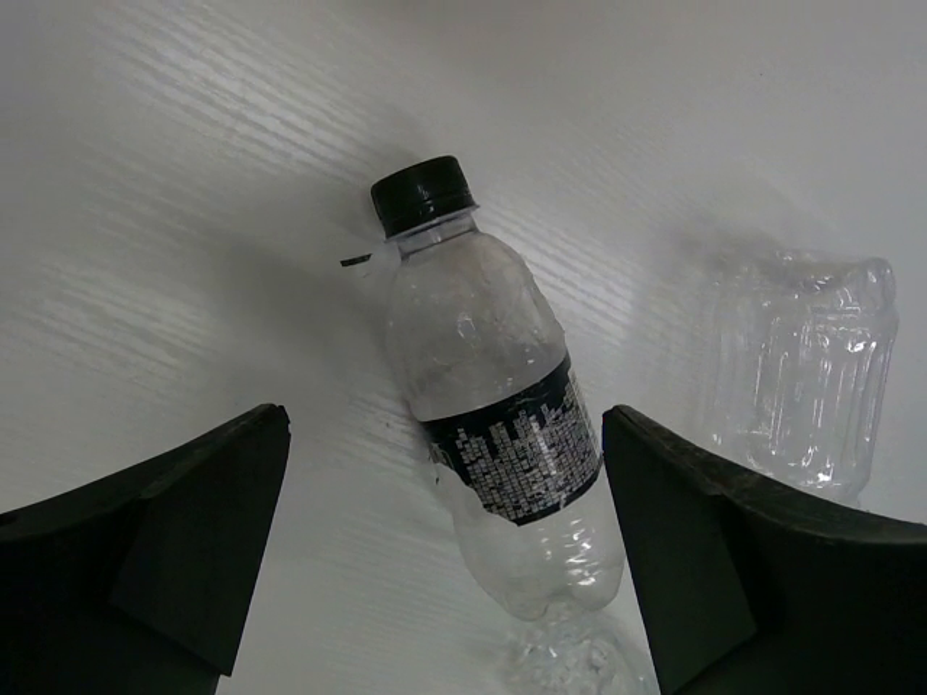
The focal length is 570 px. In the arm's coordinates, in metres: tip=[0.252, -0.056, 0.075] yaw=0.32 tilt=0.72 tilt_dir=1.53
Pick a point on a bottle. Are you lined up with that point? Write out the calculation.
Bottle: at (478, 354)
Where the gripper would land, going straight down: (427, 395)
Error right in the picture ≈ 0.014 m
Error up in the picture ≈ 0.013 m
Picture right, in the arm's axes = (cos(yaw), sin(yaw)) = (cos(0.32), sin(0.32)) = (0.949, 0.315)
Picture up, in the arm's axes = (-sin(yaw), cos(yaw)) = (-0.315, 0.949)
Move = error right × picture right + error up × picture up = 0.014 × (0.949, 0.315) + 0.013 × (-0.315, 0.949) = (0.009, 0.017) m
Goal = tip + move = (0.252, -0.056) + (0.009, 0.017) = (0.261, -0.039) m
Distance to move = √(0.009² + 0.017²) = 0.019 m
Lined up (within 0.02 m)? 0.019 < 0.02, so yes
